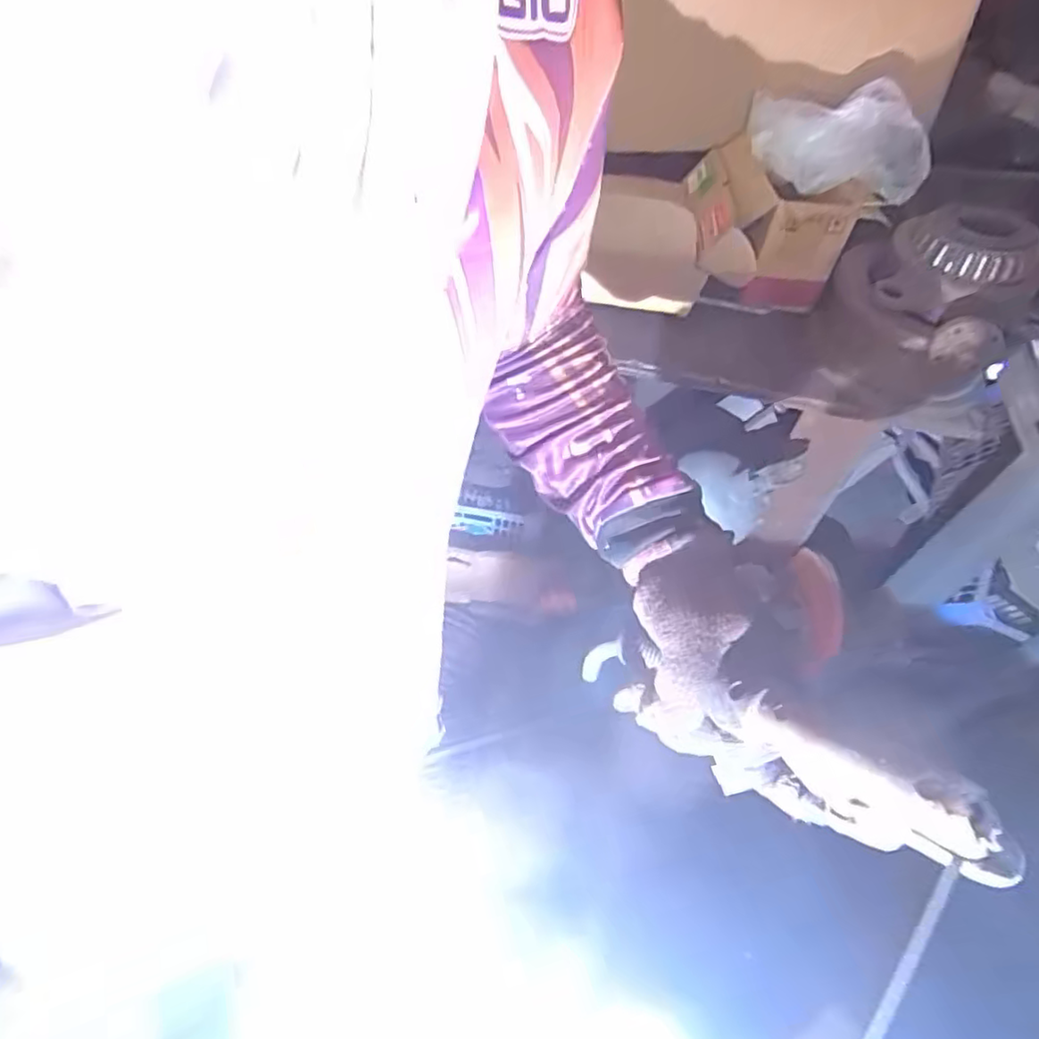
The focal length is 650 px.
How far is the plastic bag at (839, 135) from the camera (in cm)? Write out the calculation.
Edge pixels: (751, 141), (929, 141)
Real size ~ 22.3 cm
Apparent size = 929 - 751 = 178 px
Distance from the camera = focal length * real size / apparent size = 650 * 22.3 / 178 = 81.4 cm
